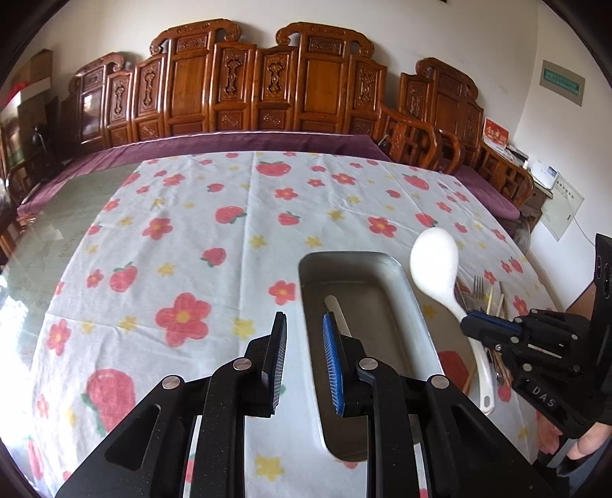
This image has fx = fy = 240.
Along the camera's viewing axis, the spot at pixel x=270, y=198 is 42cm out.
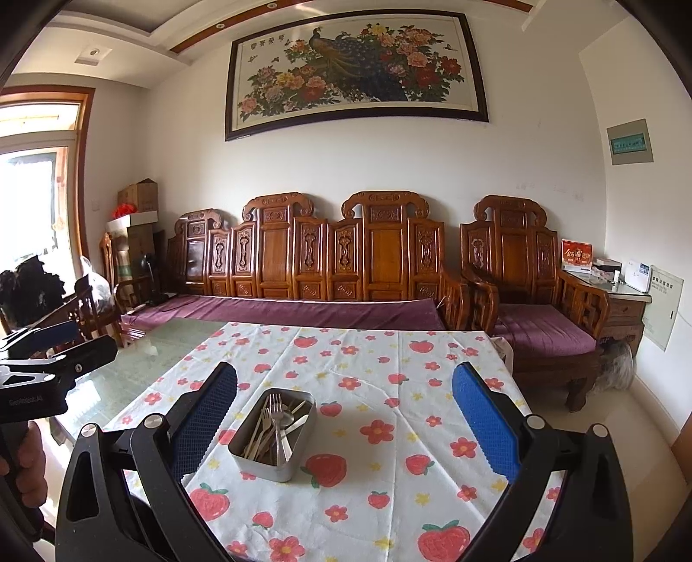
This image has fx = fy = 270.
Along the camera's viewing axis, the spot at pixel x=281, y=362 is 76cm out.
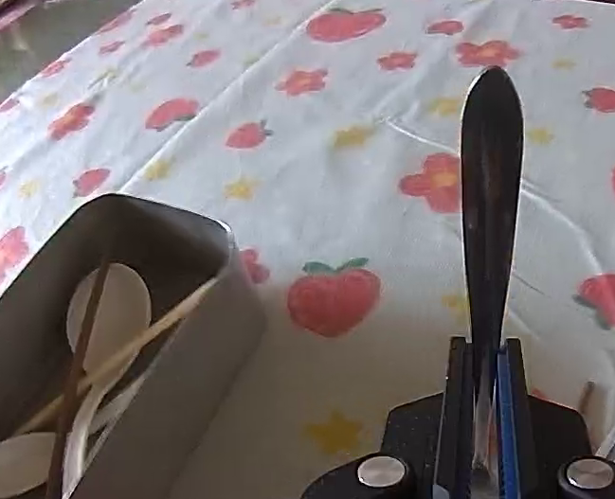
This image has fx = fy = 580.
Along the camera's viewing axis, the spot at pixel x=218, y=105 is 48cm out.
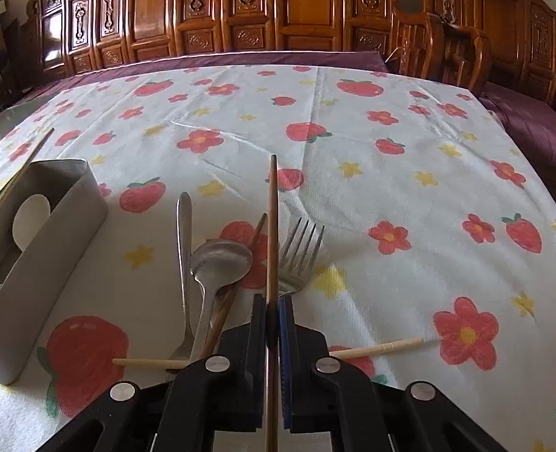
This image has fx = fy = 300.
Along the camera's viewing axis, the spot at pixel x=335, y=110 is 39cm out.
